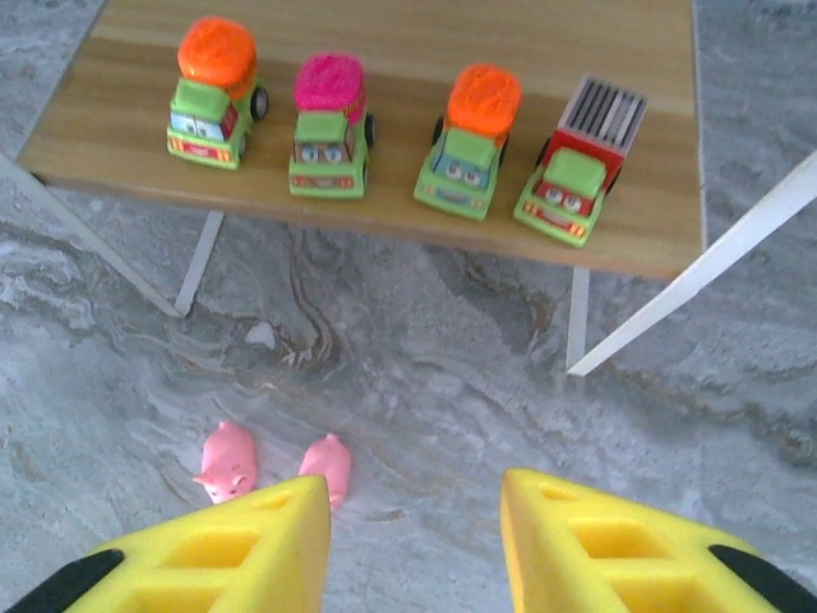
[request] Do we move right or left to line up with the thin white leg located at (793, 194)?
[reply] That's right.
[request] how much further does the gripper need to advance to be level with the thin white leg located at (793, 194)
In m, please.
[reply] 0.07 m more.
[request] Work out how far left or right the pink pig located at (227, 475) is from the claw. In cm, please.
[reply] 11 cm to the left, roughly.
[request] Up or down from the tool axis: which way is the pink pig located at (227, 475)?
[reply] In the tool frame, the vertical direction toward the pink pig located at (227, 475) is down.
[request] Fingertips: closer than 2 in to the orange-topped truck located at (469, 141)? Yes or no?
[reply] No.
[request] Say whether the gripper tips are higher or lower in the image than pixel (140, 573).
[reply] In the image, the gripper tips appear higher than pixel (140, 573).
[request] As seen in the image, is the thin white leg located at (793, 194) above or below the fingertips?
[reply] In the image, the thin white leg located at (793, 194) is above the fingertips.
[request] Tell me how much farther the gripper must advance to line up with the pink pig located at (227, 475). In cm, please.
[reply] That'd be 15 cm.
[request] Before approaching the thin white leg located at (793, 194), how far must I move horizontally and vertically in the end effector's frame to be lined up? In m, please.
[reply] Shift 0.11 m to the right and 0.04 m up.
